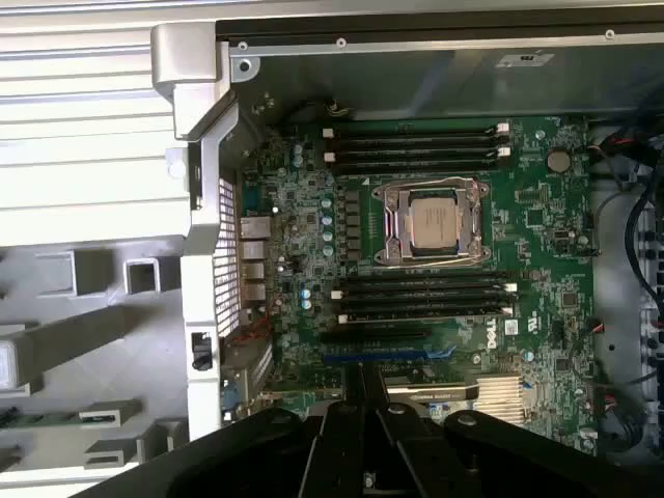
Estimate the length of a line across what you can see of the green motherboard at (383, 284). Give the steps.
Real size ≈ 28.6 cm
Edges: (266, 284), (592, 284)
Apparent size = 592 - 266 = 326 px
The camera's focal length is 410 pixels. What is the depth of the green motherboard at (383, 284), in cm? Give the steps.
Depth = focal length * real size / apparent size = 410 * 28.6 / 326 = 36.0 cm
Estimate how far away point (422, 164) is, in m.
0.35
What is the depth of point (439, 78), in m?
0.27
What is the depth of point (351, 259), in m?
0.35
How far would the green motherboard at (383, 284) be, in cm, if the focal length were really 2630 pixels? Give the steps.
Depth = focal length * real size / apparent size = 2630 * 28.6 / 326 = 230.7 cm
